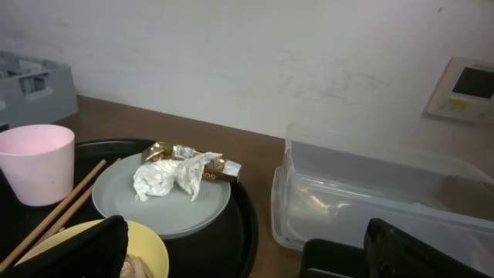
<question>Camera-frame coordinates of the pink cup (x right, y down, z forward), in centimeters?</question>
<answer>-26.6, 1.0, 31.6</answer>
